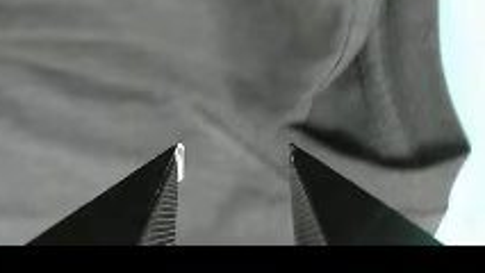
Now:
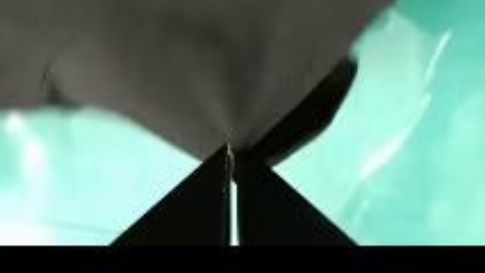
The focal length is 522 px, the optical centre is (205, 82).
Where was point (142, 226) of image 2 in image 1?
on the gripper
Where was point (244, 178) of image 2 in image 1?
on the gripper
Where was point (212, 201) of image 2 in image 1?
on the gripper
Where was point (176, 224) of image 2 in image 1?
on the gripper
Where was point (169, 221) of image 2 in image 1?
on the gripper
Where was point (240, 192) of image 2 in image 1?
on the gripper
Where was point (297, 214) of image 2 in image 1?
on the gripper
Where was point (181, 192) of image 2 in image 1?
on the gripper
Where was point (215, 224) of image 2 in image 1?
on the gripper
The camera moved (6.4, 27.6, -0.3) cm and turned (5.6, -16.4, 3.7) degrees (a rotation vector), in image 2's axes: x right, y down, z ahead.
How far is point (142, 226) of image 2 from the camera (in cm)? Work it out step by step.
In image 1: it moves with the camera, so can't triangulate
Depth by eye ~ 11.0 cm
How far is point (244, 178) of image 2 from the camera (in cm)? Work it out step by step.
In image 1: it moves with the camera, so can't triangulate
Depth by eye ~ 14.5 cm
